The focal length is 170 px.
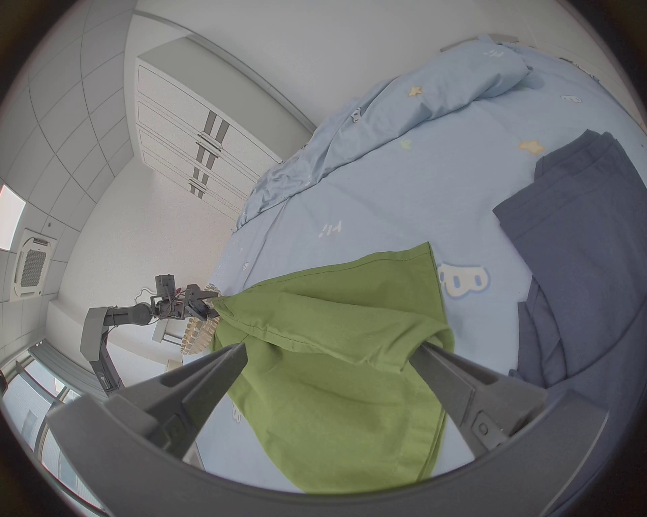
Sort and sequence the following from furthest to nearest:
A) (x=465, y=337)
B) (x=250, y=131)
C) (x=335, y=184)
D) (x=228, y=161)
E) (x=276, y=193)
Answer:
1. (x=228, y=161)
2. (x=250, y=131)
3. (x=276, y=193)
4. (x=335, y=184)
5. (x=465, y=337)

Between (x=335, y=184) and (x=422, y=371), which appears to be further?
(x=335, y=184)

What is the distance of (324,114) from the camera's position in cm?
117.8

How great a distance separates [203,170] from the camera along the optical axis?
4.673 ft

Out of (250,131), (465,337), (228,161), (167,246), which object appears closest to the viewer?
(465,337)

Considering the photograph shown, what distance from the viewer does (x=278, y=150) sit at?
3.670 feet

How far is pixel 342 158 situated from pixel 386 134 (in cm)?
12.9

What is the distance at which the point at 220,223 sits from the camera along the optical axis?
225.7 cm

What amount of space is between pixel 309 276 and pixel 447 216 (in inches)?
8.27

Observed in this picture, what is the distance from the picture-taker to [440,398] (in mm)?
54

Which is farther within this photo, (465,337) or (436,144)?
(436,144)

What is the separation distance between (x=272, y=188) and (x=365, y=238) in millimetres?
612

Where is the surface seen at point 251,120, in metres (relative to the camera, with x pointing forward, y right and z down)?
(0.977, -0.501, -0.984)

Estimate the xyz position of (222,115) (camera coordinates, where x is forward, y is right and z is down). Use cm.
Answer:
(85.6, -67.3, -96.6)

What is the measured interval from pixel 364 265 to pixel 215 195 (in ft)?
7.212

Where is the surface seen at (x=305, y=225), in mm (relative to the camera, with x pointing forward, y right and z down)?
(404, -40, -81)

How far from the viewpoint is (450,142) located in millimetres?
206

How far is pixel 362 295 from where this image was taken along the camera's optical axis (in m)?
0.191

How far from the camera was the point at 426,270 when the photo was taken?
16.0 cm

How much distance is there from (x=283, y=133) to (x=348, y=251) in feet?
4.449

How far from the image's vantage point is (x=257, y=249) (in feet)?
1.867

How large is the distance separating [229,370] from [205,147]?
5.728ft

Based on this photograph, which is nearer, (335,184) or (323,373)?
(323,373)
